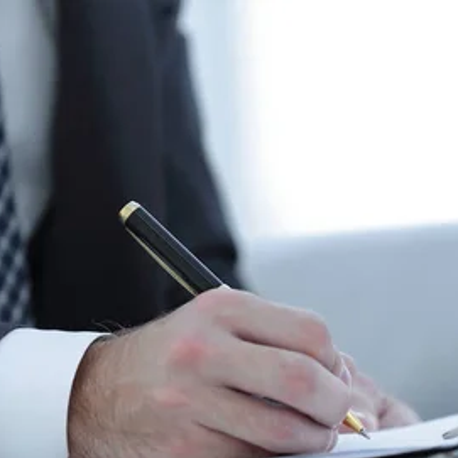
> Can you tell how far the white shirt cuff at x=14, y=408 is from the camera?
The white shirt cuff at x=14, y=408 sits 63.8 centimetres from the camera.
